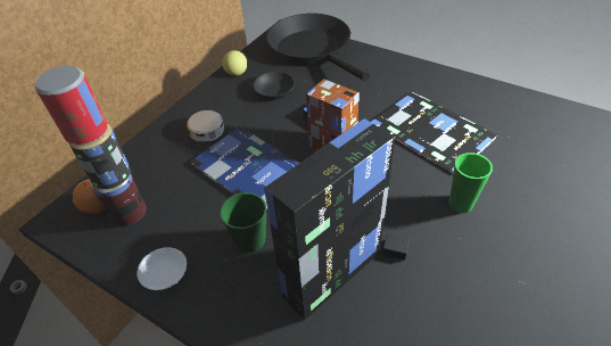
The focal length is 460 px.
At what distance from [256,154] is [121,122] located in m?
0.48

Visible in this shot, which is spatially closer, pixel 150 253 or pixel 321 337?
pixel 321 337

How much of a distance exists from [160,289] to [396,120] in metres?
0.65

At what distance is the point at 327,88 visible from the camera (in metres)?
0.95

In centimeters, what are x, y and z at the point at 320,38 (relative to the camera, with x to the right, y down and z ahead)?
(4.4, -40.1, 138.0)

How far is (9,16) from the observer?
3.074 feet

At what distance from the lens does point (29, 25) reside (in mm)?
976

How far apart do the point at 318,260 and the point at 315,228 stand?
0.265ft

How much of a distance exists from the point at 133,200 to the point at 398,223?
524mm

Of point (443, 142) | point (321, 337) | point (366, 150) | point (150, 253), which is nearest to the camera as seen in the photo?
point (366, 150)

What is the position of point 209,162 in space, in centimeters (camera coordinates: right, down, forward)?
(-21.5, -2.4, 102.7)

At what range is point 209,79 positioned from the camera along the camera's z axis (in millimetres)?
1268

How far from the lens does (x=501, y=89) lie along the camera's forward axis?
46.35 inches

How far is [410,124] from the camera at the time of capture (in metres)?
1.08

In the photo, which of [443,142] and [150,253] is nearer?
[150,253]

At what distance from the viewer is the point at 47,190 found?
1.15 m

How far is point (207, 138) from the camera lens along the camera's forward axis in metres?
1.07
